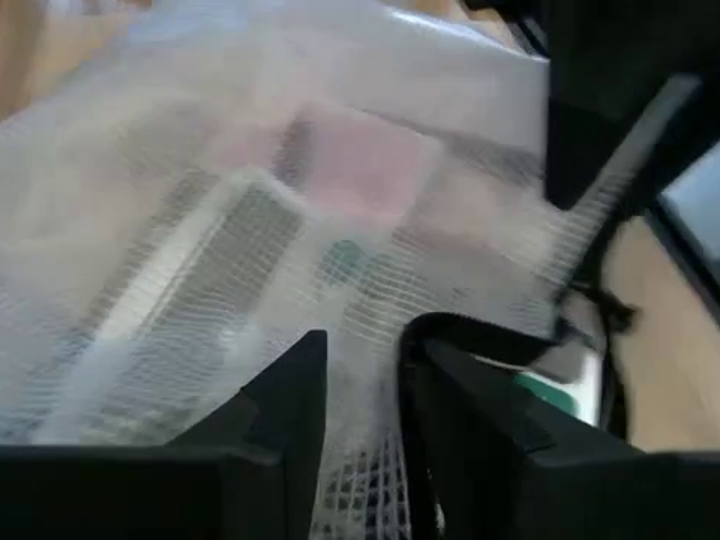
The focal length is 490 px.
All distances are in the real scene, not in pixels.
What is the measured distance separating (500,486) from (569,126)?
13.5cm

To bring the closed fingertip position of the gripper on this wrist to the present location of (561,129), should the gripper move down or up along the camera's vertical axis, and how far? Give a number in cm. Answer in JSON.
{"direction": "up", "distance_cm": 6.6}

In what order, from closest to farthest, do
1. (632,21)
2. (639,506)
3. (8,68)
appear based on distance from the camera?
(639,506)
(632,21)
(8,68)

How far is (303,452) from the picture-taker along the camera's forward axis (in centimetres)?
7.3

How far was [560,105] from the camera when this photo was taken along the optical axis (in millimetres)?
162

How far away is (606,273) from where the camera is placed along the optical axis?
0.673 feet

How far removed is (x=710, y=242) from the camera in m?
0.22

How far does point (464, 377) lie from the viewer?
0.265 feet

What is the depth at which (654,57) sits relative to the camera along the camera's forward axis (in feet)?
0.46

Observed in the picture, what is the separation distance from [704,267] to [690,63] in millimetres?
103

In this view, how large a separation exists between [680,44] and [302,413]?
0.14 metres

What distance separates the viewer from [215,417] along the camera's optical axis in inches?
2.55

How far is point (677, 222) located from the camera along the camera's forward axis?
226mm

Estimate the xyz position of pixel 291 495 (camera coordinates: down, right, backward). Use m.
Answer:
(0.031, -0.009, -0.065)

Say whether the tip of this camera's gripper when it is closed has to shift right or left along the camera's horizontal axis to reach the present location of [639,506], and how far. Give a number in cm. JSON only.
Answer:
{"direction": "right", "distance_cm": 2.0}

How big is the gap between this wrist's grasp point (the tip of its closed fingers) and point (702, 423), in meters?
0.13

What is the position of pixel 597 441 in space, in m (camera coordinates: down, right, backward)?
(0.022, 0.030, -0.063)

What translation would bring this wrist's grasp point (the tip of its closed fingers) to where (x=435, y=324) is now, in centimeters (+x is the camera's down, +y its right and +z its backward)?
(-0.2, 2.3, -5.2)

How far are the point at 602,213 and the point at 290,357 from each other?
0.472 feet

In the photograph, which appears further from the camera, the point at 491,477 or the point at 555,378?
the point at 555,378

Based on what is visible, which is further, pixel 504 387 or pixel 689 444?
pixel 689 444

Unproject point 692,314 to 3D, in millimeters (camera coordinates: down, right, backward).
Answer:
(17, 128, -196)

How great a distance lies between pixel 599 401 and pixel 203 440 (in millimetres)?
150

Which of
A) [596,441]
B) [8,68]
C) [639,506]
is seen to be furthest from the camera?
[8,68]

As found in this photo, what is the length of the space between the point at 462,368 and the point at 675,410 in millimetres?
131

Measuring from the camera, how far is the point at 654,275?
0.676 feet
